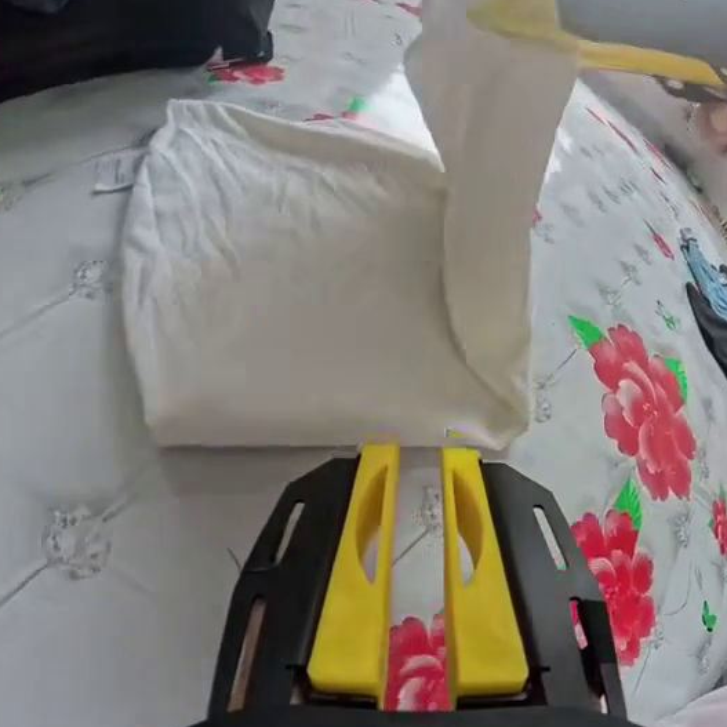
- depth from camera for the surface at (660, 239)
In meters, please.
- 0.689 m
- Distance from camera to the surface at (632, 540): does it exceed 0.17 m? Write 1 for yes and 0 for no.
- 1
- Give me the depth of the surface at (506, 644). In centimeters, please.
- 5.4 cm
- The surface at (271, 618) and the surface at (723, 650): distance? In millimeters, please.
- 569 mm
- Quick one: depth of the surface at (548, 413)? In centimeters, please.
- 29.8 cm
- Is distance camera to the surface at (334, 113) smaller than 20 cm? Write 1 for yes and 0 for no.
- 0
